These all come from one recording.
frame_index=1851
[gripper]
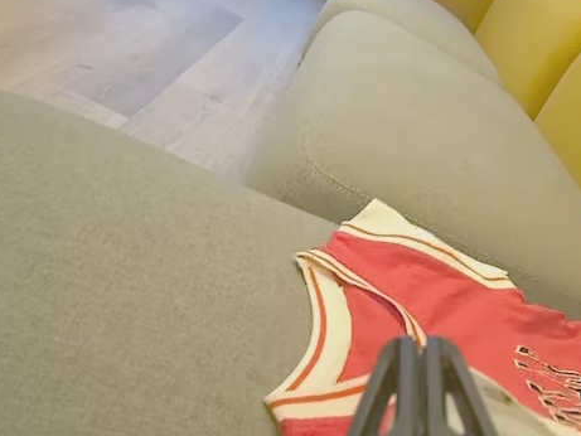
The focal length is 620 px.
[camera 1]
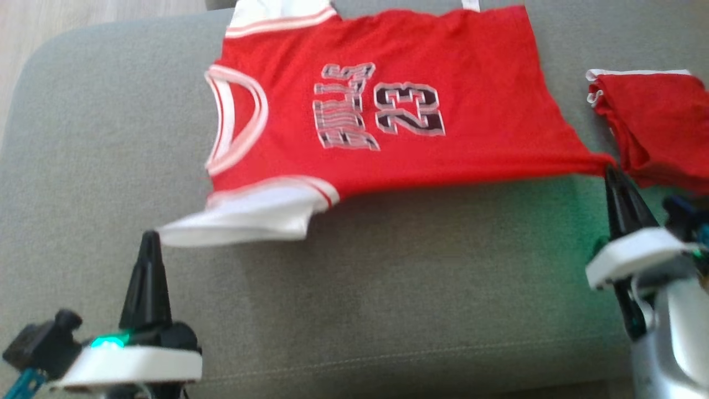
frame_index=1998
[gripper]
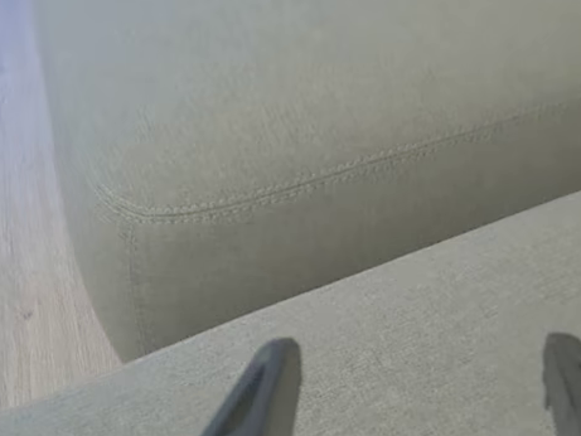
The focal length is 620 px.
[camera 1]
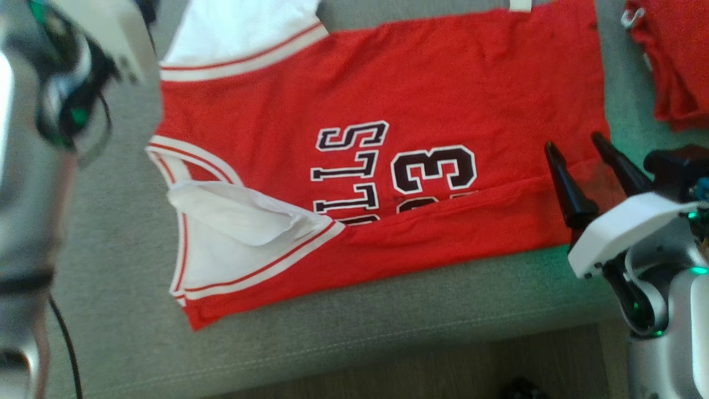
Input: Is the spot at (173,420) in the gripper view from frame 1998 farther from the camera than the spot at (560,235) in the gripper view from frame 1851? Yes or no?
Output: no
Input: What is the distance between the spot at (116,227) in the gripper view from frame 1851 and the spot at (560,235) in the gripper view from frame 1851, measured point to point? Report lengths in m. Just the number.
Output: 0.588
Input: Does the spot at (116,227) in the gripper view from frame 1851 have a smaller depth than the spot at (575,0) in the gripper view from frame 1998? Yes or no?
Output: yes
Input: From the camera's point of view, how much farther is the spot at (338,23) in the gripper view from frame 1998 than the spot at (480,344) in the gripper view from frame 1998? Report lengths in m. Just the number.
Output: 0.255
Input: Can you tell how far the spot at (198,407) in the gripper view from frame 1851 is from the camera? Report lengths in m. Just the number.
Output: 0.262
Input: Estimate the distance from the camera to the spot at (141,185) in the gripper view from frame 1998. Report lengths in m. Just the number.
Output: 0.439
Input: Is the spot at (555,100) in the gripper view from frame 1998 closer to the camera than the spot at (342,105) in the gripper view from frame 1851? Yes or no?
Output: yes
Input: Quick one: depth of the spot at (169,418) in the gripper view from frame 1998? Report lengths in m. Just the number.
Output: 0.269
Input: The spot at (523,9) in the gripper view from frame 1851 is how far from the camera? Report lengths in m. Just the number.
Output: 2.178
